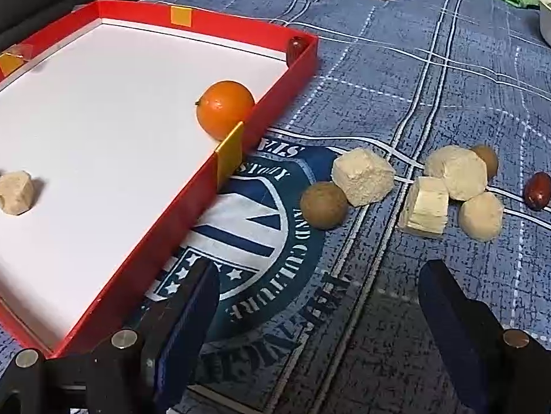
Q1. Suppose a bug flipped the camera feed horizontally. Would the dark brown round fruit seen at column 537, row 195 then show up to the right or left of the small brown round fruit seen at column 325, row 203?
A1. left

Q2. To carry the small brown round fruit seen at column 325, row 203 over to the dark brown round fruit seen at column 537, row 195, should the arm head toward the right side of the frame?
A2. yes

